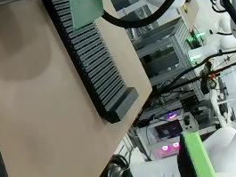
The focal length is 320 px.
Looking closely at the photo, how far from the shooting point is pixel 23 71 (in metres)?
0.621

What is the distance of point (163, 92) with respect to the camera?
9.185ft

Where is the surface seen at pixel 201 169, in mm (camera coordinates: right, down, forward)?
(35, 33, 127)

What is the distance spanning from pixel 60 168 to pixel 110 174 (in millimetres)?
392

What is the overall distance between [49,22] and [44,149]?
0.320 metres

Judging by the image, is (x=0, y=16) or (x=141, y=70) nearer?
(x=0, y=16)

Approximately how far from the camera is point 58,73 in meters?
0.725

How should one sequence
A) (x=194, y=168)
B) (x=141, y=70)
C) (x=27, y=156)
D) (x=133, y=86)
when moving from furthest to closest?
1. (x=141, y=70)
2. (x=133, y=86)
3. (x=27, y=156)
4. (x=194, y=168)

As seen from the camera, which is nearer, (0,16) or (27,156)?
(27,156)

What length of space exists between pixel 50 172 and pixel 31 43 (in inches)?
10.87

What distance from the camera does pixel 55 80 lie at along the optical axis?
70.8 cm

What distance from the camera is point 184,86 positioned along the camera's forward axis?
2738 mm

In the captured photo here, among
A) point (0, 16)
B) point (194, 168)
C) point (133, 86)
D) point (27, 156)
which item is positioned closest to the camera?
point (194, 168)

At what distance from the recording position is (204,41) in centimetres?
280.4

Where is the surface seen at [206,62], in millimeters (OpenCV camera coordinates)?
(743, -205, 2642)

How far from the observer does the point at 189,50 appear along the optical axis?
2695mm

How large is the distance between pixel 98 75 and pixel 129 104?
139 millimetres

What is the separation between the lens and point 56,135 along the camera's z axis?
0.649m

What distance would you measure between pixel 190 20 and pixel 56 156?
2.257 meters

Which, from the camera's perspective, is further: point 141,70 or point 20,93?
point 141,70

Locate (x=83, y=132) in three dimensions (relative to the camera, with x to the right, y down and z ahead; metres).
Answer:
(-0.079, 0.101, 0.737)

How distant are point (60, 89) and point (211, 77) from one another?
223.0 cm

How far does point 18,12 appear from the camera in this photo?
0.664 metres
